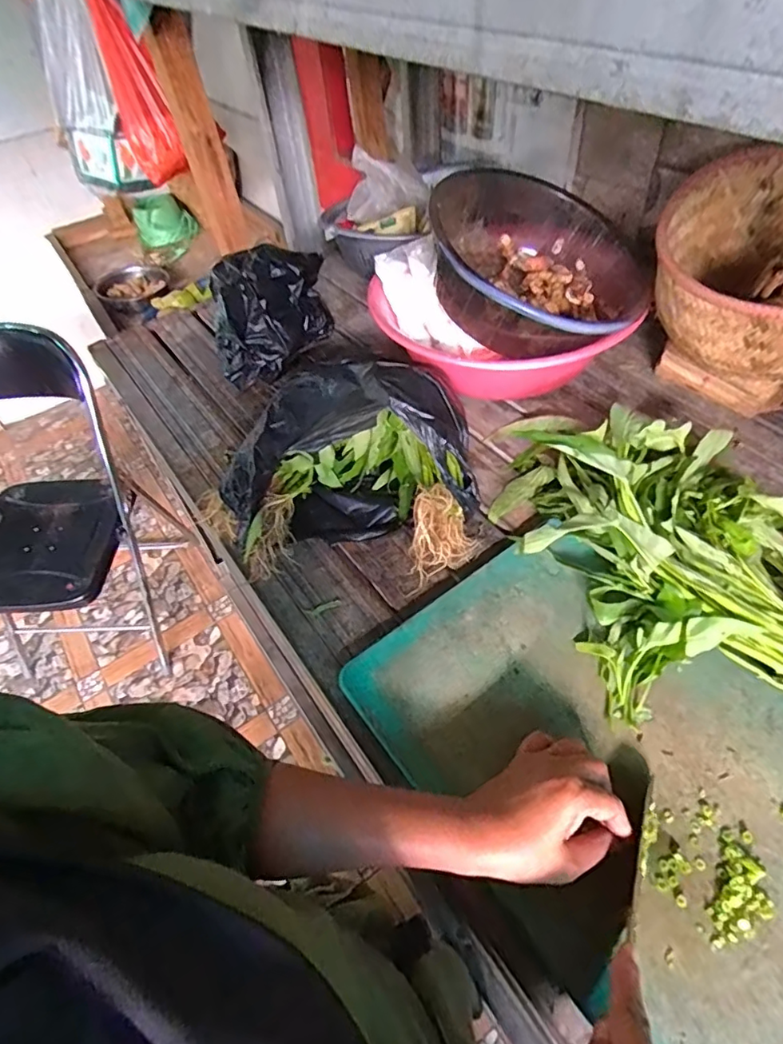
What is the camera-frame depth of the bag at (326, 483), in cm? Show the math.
Edges: (206, 502), (467, 439)
Physical size across the line of sight: about 29.5 cm
Size in the image = sqrt((467 - 206)^2 + (502 - 439)^2) = 268 px
Focal length: about 550 px
Distance = focal length * physical size / size in the image = 550 * 29.5 / 268 = 60.5 cm
